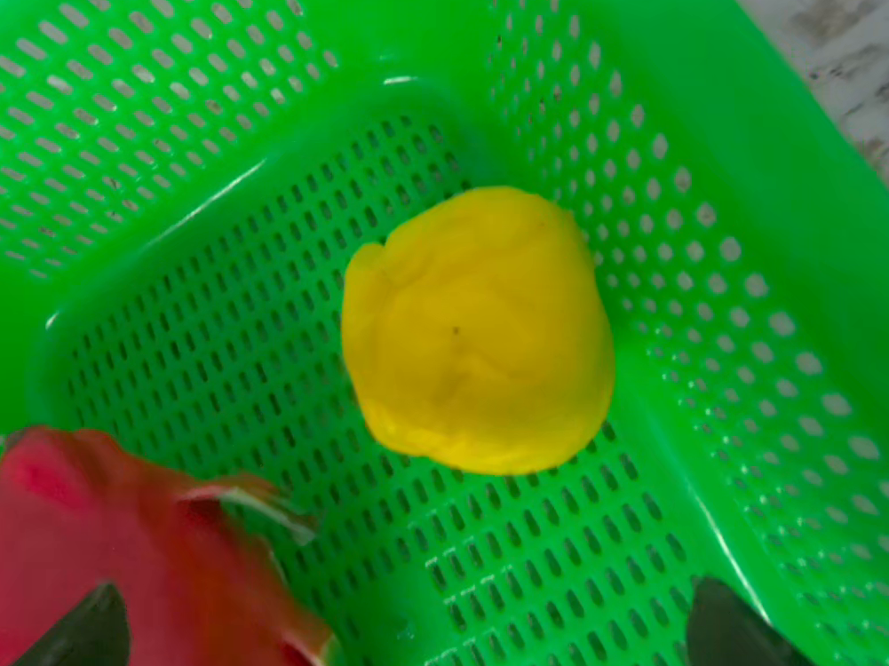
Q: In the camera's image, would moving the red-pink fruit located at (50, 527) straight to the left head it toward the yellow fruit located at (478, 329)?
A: no
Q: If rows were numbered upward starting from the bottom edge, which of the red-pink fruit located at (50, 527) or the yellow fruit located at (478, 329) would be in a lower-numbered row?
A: the red-pink fruit
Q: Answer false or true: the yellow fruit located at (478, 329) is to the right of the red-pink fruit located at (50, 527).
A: true
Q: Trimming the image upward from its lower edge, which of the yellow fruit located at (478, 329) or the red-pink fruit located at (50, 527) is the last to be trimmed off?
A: the yellow fruit
